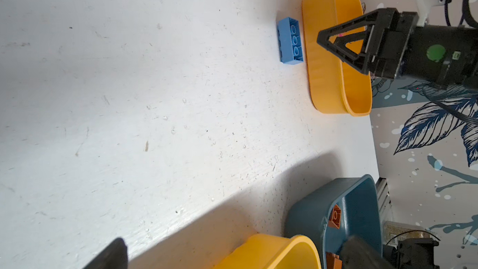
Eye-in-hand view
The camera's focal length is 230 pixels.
For alignment with the blue rectangular plastic brick near column 288, row 24, how much vertical motion in the tool frame does the gripper need in centimetres? Answer in a sentence. Answer: Shift 4cm up to line up.
What is the remaining forward travel for the fingers to reach the blue rectangular plastic brick near column 288, row 24 in centimetres? Tell me briefly. Answer: Something like 31cm.
State the lateral offset of the blue rectangular plastic brick near column 288, row 24 with respect to the gripper tips. Give it in centimetres. Tell me briefly. Answer: Approximately 8cm right.
